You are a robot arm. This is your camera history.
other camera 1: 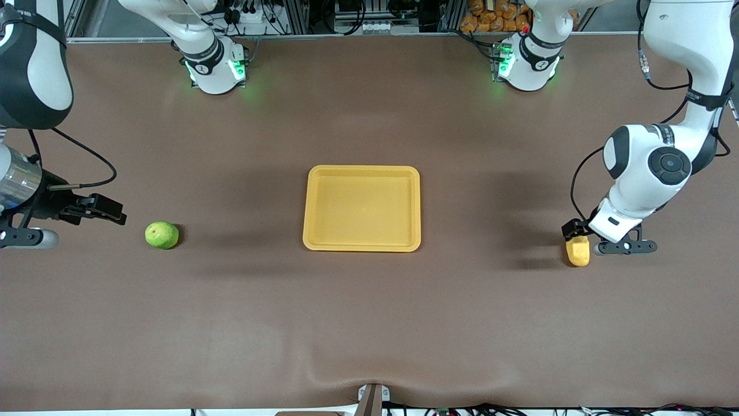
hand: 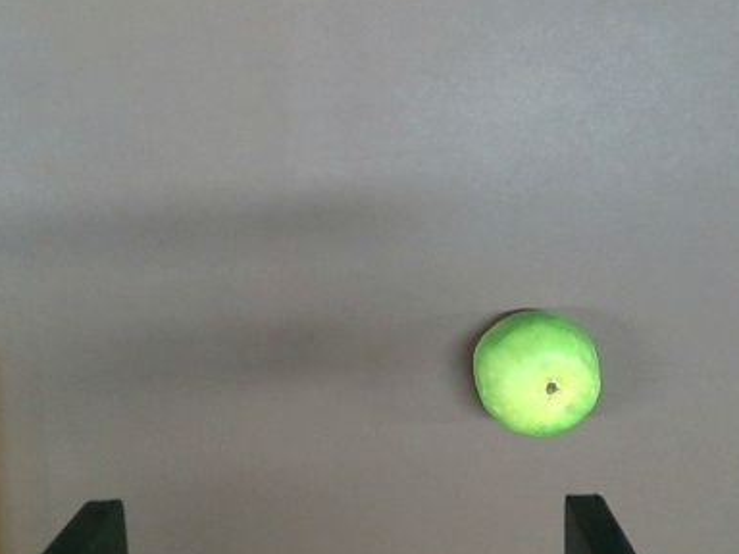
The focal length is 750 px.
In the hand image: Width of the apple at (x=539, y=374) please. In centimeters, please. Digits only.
7.8

